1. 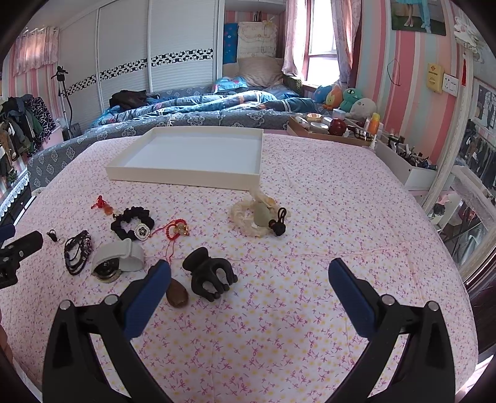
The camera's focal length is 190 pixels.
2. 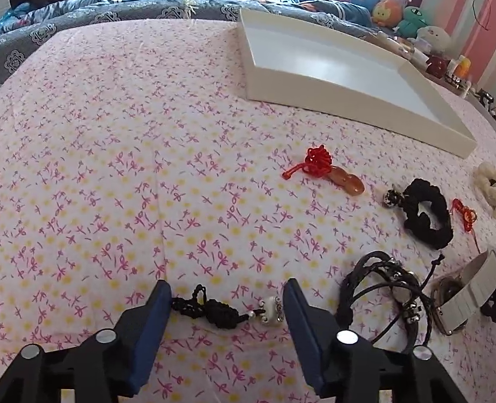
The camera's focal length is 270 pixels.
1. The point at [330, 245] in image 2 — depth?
15.6 centimetres
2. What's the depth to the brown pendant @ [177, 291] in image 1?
17.7 centimetres
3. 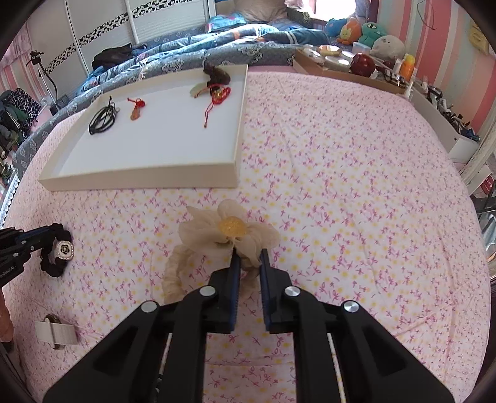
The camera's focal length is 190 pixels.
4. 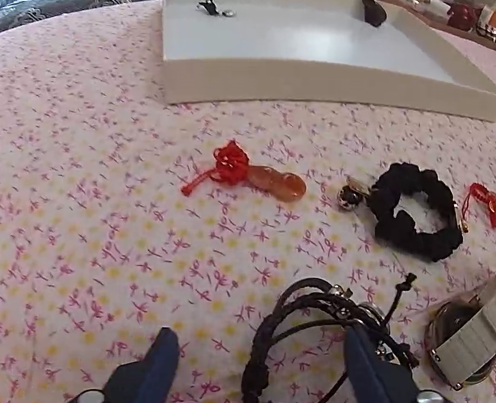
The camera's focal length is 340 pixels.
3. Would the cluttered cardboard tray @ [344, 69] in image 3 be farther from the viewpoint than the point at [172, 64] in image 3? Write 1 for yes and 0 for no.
0
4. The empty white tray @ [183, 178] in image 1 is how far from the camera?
32.4 centimetres
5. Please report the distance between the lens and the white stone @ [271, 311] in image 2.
12.4 centimetres
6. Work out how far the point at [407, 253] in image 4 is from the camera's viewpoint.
16.4 centimetres
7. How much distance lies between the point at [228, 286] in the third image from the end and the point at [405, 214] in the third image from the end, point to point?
15.3 centimetres
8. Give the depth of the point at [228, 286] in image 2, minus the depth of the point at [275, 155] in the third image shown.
-6.6 centimetres
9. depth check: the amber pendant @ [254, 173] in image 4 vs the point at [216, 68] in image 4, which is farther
The point at [216, 68] in image 4
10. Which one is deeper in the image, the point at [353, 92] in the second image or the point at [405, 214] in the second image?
The point at [353, 92] in the second image
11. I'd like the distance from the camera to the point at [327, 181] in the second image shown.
18.9 centimetres
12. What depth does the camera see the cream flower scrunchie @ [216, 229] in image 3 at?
11.2 centimetres
